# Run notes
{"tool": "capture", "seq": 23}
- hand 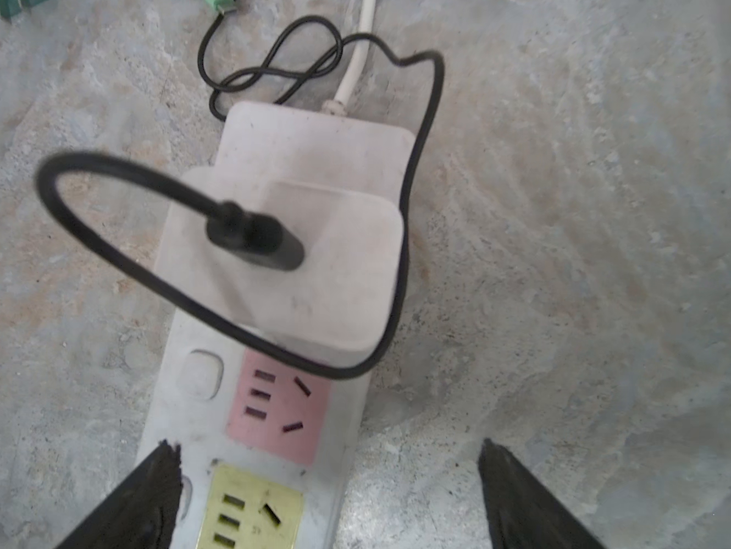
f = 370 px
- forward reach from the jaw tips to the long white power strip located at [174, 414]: 4cm
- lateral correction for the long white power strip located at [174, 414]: left
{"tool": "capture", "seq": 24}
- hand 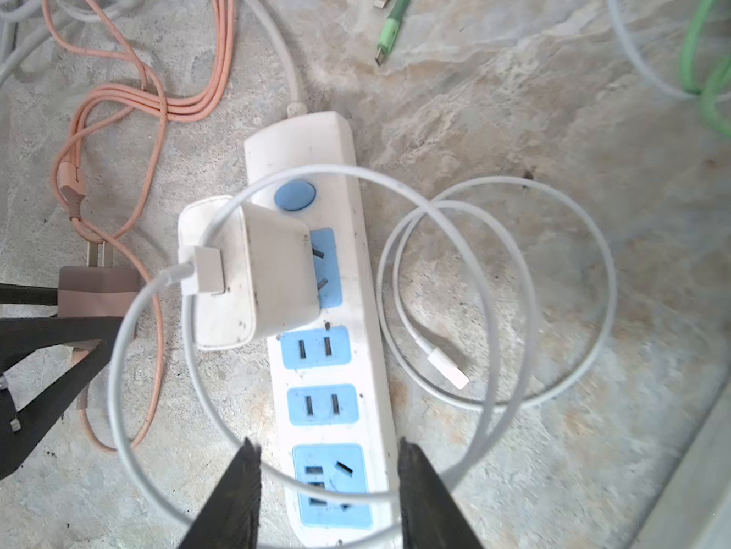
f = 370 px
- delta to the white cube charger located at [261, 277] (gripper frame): left by 2cm, then up by 3cm, then forward by 4cm
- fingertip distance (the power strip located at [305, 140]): 13cm
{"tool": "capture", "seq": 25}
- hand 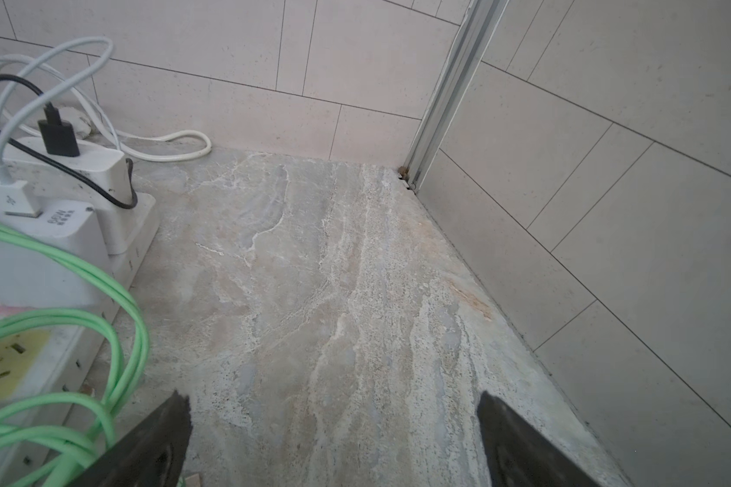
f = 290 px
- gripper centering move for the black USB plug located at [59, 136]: left by 15cm, then up by 7cm
